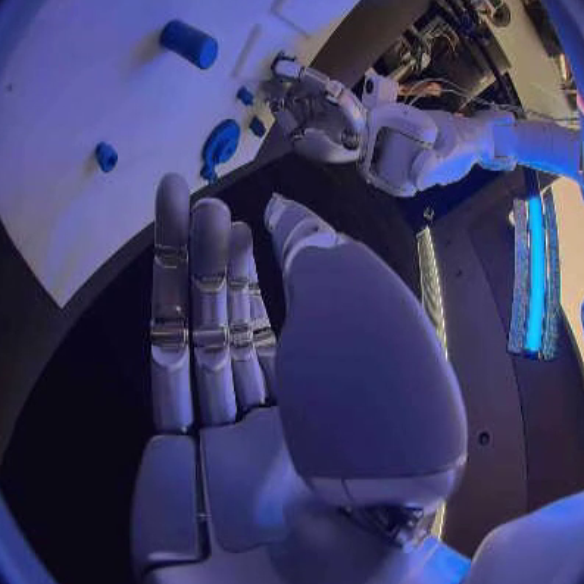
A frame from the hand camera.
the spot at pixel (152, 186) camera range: 18.0 cm.
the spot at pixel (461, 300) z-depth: 147.8 cm.
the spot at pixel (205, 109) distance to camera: 16.5 cm.
